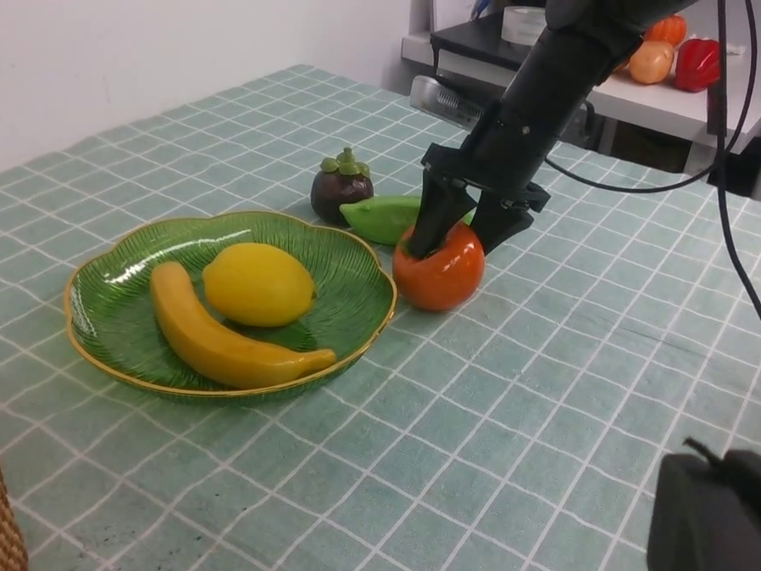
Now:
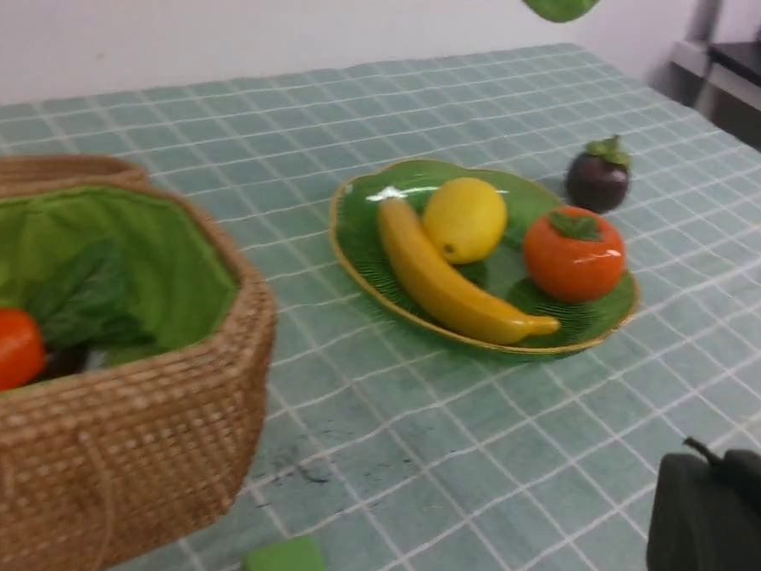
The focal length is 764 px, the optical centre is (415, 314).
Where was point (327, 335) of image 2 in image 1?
[88, 437]
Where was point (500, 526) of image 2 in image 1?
[305, 565]
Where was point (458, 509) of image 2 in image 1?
[260, 566]
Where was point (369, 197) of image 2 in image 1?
[108, 277]
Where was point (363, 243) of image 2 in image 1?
[113, 326]
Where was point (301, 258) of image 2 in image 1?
[47, 364]
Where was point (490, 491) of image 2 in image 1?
[290, 534]
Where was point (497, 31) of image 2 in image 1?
[215, 72]
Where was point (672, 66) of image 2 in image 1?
[404, 62]
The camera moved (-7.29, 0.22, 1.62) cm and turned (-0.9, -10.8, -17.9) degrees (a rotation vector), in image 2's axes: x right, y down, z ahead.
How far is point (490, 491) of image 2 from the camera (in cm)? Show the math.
Same point in image 1: (290, 534)
Lens distortion: small
With the camera's turn undone = (290, 534) rotated by (0.9, 10.8, 17.9) degrees = (375, 491)
Parallax in x = 375 - 490 = -115 px
Pixels from centre = 375 - 415 = -40 px
Depth = (focal length * move right - pixels from centre * move ahead) / parallax = (764 * (-7.29) - (-40) * 1.62) / (-115) = (-5569.56 - (-64.8)) / (-115) = -5504.76 / (-115) = 47.9 cm
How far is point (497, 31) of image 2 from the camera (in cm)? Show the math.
Same point in image 1: (215, 72)
Lens distortion: small
With the camera's turn undone = (215, 72) rotated by (0.9, 10.8, 17.9) degrees = (444, 37)
Parallax in x = 444 - 497 = -53 px
Pixels from centre = 444 - 415 = 29 px
Depth = (focal length * move right - pixels from centre * move ahead) / parallax = (764 * (-7.29) - 29 * 1.62) / (-53) = (-5569.56 - 46.98) / (-53) = -5616.54 / (-53) = 106.0 cm
